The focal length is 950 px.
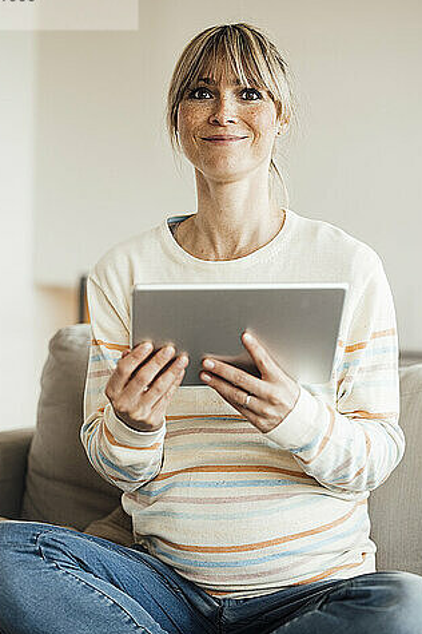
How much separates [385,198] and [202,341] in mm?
2495

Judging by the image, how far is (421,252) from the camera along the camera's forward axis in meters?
3.48

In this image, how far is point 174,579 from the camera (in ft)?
4.36

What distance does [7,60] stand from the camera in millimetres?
3860

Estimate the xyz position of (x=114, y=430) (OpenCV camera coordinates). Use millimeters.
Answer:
(-131, 153, 1276)

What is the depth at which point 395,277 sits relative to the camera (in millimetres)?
3492

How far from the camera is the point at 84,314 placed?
369cm

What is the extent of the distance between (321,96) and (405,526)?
2350 millimetres

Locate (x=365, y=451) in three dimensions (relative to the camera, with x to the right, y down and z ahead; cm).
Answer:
(20, 18, 123)

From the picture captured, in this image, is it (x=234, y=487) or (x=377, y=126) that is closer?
(x=234, y=487)

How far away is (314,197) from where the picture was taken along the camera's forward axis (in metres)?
3.56

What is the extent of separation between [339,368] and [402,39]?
245cm

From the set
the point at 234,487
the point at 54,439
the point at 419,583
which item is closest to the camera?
the point at 419,583

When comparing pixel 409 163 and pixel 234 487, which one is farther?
pixel 409 163

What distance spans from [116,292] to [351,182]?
2.23 metres

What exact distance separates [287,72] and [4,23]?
2.67 metres

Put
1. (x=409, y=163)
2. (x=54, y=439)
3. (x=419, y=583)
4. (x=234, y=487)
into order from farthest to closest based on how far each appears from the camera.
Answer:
(x=409, y=163), (x=54, y=439), (x=234, y=487), (x=419, y=583)

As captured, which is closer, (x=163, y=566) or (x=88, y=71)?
(x=163, y=566)

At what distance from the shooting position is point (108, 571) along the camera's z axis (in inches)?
50.0

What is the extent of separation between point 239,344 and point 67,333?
2.68 feet

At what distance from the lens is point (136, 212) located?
12.9 ft

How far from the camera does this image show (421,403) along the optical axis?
5.15 feet

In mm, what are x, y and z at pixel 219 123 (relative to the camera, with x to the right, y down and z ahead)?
(13, -280, 1377)
